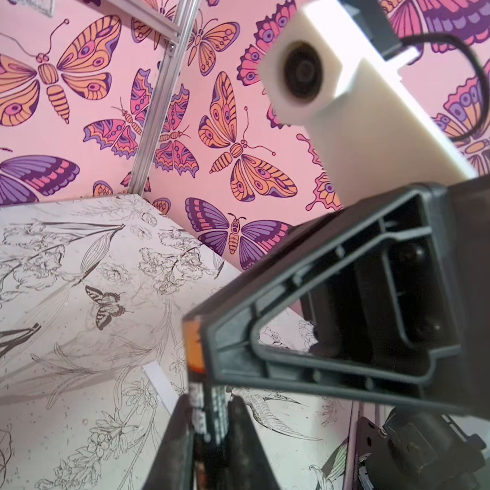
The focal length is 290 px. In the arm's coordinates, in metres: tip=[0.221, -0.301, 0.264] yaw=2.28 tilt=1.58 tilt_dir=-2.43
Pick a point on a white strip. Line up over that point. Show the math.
White strip: at (161, 385)
Going straight down, the gripper lands at: (212, 411)
Gap right in the picture ≈ 0.022 m, after correcting for the viewing angle (in raw pixels, the point is left of the landing spot)
Gap up in the picture ≈ 0.210 m
Picture right, in the arm's axes = (cos(yaw), sin(yaw)) = (cos(2.28), sin(2.28)) = (-0.651, 0.759)
Picture up, in the arm's axes = (-sin(yaw), cos(yaw)) = (-0.759, -0.651)
Move = gap right * picture right + gap up * picture up = 0.022 * (-0.651, 0.759) + 0.210 * (-0.759, -0.651) = (-0.174, -0.120) m
Goal = tip + move = (0.221, -0.301) + (-0.174, -0.120) = (0.047, -0.421) m
Length of the move = sqrt((-0.174)^2 + (-0.120)^2) = 0.211 m
Already lined up (within 0.02 m)? 0.211 >= 0.02, so no
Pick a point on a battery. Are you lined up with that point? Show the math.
Battery: at (209, 436)
Going straight down, the gripper lands at: (212, 411)
Gap right in the picture ≈ -0.007 m
Gap up in the picture ≈ -0.017 m
Picture right, in the arm's axes = (cos(yaw), sin(yaw)) = (cos(2.28), sin(2.28)) = (-0.651, 0.759)
Picture up, in the arm's axes = (-sin(yaw), cos(yaw)) = (-0.759, -0.651)
Move = gap right * picture right + gap up * picture up = -0.007 * (-0.651, 0.759) + (-0.017) * (-0.759, -0.651) = (0.017, 0.006) m
Goal = tip + move = (0.221, -0.301) + (0.017, 0.006) = (0.238, -0.295) m
Length of the move = sqrt(0.017^2 + 0.006^2) = 0.018 m
Lined up (within 0.02 m)? 0.018 < 0.02, so yes
